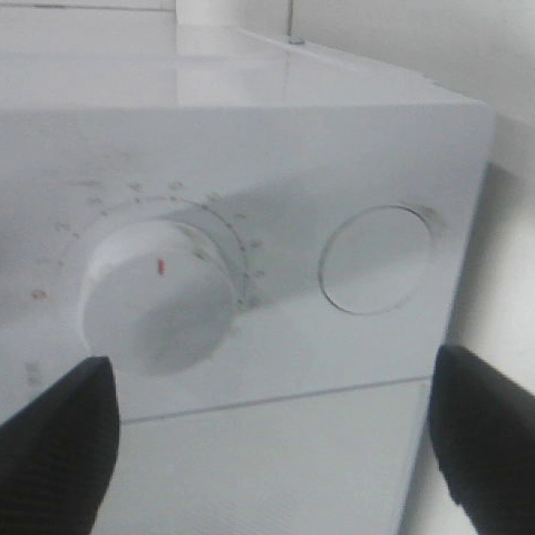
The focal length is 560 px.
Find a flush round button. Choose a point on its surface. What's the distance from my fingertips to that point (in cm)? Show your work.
Where the fingertips would meet: pixel (265, 392), depth ≈ 12.0 cm
Flush round button: pixel (376, 259), depth ≈ 15.7 cm
Ahead = object depth − fingertip depth = 15.7 − 12.0 = 3.7 cm
Right of the fingertips ≈ 3.1 cm
Down from the fingertips ≈ -2.8 cm
Distance = √(ahead² + right² + down²) = √(3.7² + 3.1² + (-2.8)²) = 5.6 cm
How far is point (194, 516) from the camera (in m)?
0.189
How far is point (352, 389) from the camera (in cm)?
17.8
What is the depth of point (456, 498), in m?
0.106
